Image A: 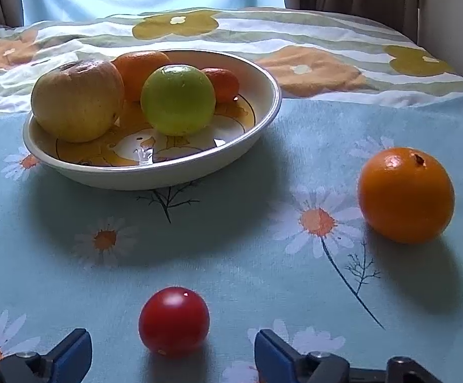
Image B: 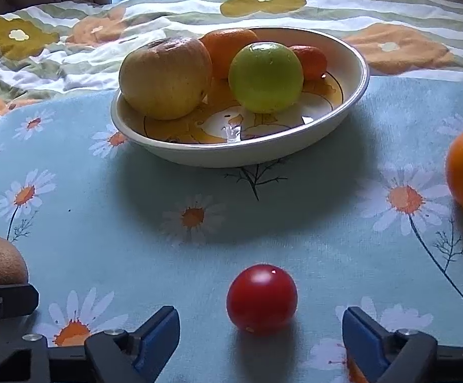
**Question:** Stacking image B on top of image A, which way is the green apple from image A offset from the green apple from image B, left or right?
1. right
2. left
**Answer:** 2

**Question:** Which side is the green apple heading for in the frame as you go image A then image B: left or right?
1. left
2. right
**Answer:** 2

